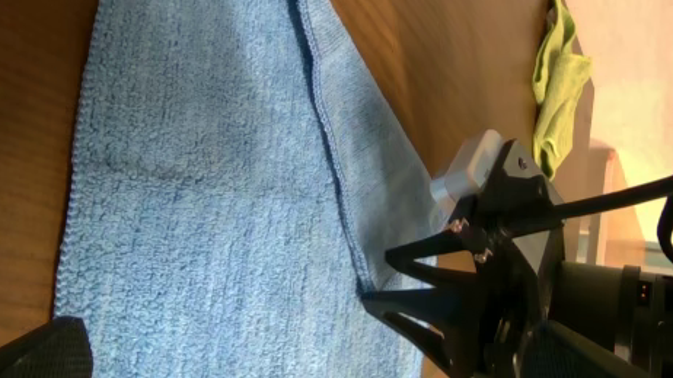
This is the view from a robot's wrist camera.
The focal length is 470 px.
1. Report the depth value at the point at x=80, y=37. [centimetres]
15.4 cm.
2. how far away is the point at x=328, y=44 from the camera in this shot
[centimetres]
Close to 26.2 cm.
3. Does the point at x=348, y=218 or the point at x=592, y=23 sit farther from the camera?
The point at x=592, y=23 is further.
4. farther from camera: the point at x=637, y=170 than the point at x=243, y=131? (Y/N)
Y
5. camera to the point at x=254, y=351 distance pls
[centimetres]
That's 23.3 cm.
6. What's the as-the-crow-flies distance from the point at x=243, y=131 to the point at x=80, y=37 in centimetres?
Roughly 8.2 cm in a straight line.
